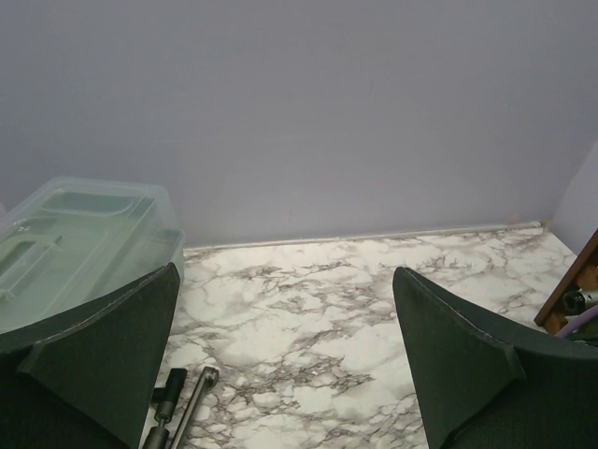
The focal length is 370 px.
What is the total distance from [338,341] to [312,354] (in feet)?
0.17

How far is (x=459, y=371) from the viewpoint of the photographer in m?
0.09

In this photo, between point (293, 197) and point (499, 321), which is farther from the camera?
point (293, 197)

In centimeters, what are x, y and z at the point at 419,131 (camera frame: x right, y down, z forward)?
(22.6, -18.9, 70.7)

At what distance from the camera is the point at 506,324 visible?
0.291ft

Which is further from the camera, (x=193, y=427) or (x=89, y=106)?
(x=89, y=106)

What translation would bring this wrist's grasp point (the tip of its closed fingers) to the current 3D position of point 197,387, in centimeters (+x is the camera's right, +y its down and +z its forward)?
(-14.0, 20.3, 36.2)

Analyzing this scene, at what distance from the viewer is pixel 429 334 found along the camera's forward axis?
109mm

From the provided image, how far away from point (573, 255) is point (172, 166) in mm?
881

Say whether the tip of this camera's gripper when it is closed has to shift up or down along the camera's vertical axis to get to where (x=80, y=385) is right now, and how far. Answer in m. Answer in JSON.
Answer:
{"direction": "down", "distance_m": 0.017}

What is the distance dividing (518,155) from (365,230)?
0.36 metres

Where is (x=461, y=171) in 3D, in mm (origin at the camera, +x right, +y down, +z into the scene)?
(343, -124, 786)

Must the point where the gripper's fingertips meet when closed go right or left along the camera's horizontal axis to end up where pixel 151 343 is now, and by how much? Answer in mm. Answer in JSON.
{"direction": "left", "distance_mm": 44}

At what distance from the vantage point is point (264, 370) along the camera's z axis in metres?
0.56

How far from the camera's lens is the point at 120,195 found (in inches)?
21.72

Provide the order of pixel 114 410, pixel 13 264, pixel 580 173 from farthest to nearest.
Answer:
pixel 580 173 → pixel 13 264 → pixel 114 410

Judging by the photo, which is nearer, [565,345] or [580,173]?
[565,345]

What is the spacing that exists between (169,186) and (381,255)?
45.2cm

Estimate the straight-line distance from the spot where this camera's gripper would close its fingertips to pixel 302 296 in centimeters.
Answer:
54.5

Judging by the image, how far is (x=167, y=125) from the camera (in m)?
0.62

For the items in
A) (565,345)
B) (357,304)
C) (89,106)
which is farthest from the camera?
(357,304)

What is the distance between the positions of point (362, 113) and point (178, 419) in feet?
1.87

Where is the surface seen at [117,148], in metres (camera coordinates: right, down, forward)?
(-0.318, -0.139, 0.626)

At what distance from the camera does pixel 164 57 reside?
1.812 ft

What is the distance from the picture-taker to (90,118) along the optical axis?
0.59 m

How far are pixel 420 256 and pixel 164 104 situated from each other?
0.58 m

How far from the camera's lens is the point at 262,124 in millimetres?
645
